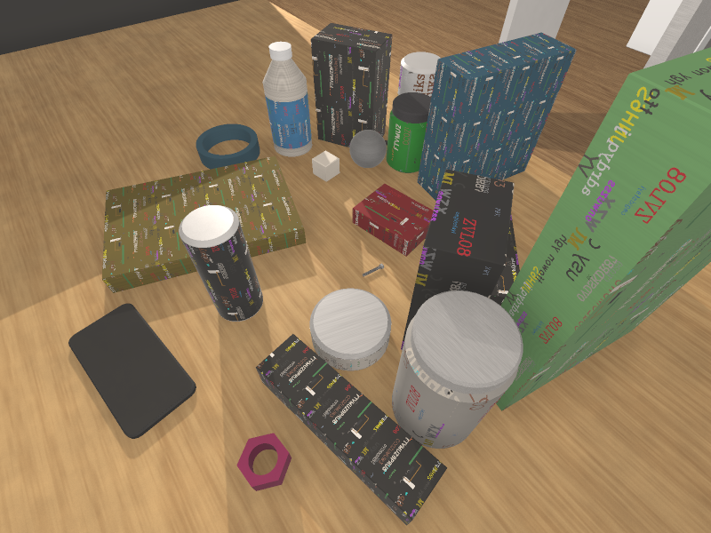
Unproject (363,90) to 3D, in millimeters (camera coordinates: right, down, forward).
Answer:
(11, -255, 561)

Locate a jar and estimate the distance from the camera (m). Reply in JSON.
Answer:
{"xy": [407, 131], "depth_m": 0.546}

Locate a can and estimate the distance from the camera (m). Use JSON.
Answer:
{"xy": [222, 260], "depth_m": 0.355}

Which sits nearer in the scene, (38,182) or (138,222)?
(138,222)

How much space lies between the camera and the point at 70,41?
2.944 feet

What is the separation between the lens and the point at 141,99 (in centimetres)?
73.8

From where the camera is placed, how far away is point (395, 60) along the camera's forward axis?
258.4 centimetres

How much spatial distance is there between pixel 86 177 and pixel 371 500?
1.976ft

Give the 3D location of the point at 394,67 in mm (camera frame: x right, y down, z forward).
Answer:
(251, -1289, 2520)

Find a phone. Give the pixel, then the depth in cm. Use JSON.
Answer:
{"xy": [131, 369], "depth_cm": 39.4}

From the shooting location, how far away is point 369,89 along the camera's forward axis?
55.6 cm

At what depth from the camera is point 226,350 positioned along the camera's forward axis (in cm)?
41.7

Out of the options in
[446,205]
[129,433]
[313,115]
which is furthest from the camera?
[313,115]

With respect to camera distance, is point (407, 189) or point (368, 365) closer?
point (368, 365)

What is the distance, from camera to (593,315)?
0.809ft

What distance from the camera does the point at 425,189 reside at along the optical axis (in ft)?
1.91

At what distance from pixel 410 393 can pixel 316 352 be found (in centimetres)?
13.7

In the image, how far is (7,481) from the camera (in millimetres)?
338

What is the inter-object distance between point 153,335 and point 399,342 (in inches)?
10.47

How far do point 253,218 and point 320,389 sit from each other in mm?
252
